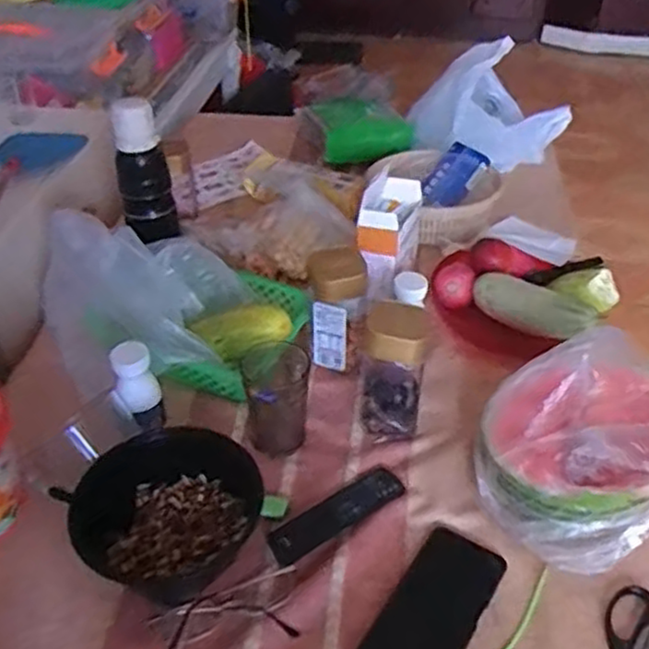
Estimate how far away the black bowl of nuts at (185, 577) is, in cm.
66.8
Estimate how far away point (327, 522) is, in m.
0.688
